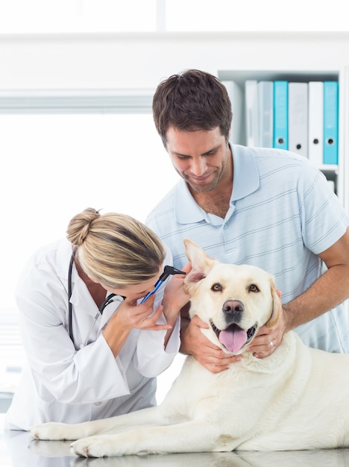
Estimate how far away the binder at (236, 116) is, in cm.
291.4
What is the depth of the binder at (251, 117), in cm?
285.2
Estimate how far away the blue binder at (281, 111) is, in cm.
281.8
